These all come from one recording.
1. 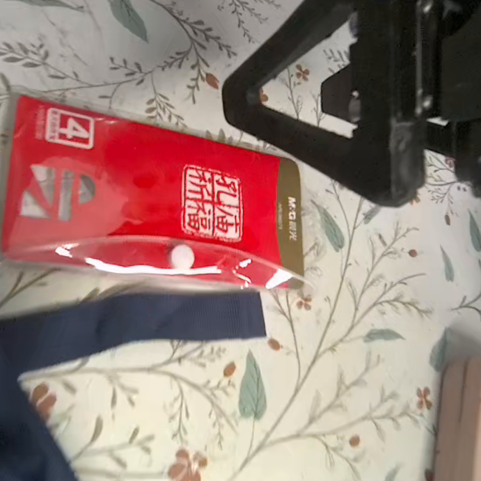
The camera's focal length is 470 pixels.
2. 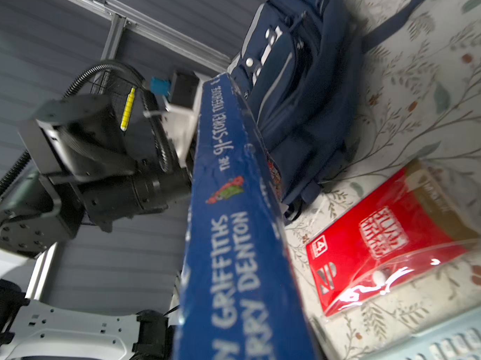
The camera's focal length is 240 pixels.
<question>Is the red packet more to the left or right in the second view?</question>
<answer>right</answer>
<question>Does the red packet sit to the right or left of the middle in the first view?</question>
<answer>left</answer>
